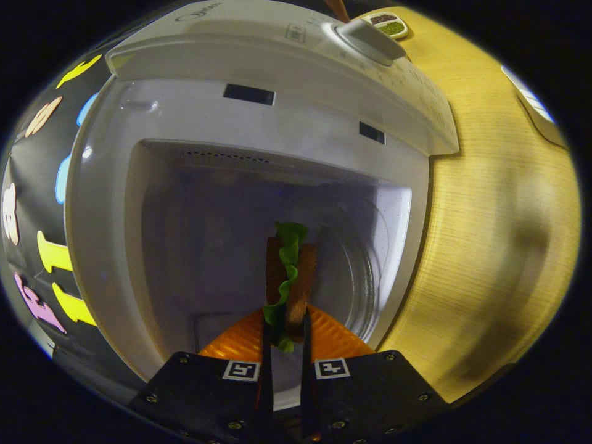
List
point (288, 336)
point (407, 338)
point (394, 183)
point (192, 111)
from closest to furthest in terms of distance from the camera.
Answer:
point (192, 111) < point (288, 336) < point (394, 183) < point (407, 338)

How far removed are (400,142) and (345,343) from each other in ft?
0.49

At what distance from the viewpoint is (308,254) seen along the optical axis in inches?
5.25

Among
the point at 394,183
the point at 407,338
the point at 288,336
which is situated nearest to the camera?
the point at 288,336

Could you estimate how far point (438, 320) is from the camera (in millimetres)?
131

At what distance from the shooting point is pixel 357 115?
0.10 m

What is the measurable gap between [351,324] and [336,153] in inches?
7.12

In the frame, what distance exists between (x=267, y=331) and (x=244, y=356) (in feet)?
0.10

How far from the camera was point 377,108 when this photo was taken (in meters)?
0.09

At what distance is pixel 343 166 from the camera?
0.332ft

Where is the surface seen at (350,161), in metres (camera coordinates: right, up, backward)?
(0.031, 0.038, -0.102)

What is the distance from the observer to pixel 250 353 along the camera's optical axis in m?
0.07

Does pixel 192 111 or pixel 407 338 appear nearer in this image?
pixel 192 111

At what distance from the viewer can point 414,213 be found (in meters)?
0.14

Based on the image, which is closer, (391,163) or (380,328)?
(391,163)

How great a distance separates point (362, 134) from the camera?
0.10m

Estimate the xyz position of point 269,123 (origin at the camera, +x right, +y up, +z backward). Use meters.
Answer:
(-0.011, 0.050, -0.077)

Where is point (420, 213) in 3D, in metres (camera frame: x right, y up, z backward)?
(0.106, 0.009, -0.144)

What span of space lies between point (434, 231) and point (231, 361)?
19.5 cm

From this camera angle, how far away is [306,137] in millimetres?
87

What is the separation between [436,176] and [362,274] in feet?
0.42

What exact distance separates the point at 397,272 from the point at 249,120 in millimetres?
163

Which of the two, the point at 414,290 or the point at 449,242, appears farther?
the point at 414,290
